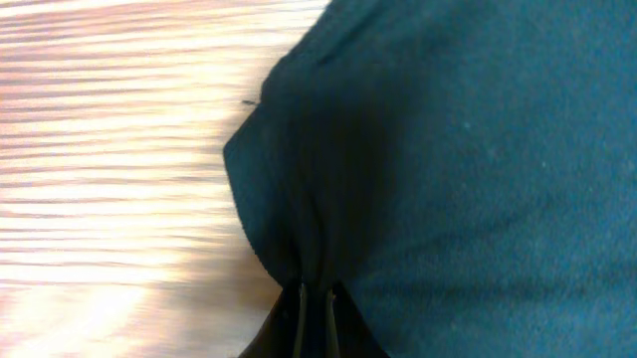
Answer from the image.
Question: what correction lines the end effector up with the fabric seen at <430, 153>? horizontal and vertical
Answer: Right: 1.3 inches, up: 1.5 inches.

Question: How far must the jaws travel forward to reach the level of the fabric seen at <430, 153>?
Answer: 0.6 inches.

